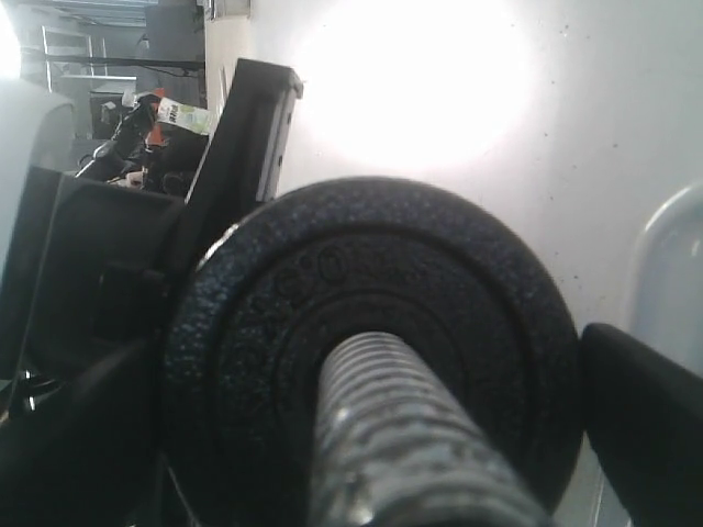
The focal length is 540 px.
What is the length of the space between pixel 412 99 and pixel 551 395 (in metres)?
0.21

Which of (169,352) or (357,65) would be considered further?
(357,65)

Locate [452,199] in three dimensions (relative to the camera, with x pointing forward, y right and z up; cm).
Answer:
(9.7, 1.8, 0.7)

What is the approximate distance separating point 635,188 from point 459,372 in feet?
0.30

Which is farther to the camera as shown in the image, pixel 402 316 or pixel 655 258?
pixel 655 258

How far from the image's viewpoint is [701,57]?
0.14 meters

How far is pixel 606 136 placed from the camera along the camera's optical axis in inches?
6.49

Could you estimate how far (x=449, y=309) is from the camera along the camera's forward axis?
0.318 feet

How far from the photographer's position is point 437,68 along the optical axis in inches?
10.27

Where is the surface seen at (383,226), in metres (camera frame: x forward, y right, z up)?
(0.096, 0.006, 0.003)

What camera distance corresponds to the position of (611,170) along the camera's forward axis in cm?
16.3

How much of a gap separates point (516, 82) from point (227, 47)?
97.3cm

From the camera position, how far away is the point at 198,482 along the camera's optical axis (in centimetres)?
9.5

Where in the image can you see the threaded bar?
(406,439)

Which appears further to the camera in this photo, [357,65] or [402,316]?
[357,65]

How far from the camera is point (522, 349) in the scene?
0.10 meters

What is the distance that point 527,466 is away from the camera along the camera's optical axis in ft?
0.32

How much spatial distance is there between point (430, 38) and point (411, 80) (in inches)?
0.99
